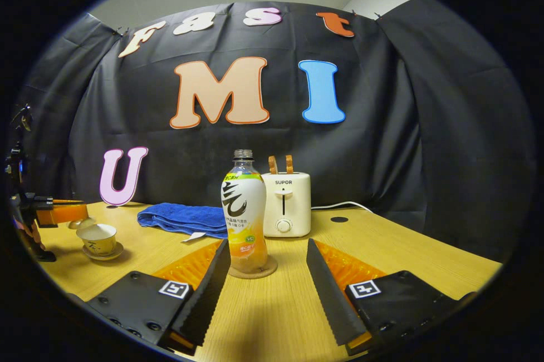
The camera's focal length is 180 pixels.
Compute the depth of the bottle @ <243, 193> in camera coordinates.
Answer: 0.226 m
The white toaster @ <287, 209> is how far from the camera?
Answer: 0.391 m
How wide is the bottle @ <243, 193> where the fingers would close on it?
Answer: 0.057 m
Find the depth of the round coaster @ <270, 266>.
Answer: 0.262 m
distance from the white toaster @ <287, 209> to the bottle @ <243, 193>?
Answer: 0.195 m
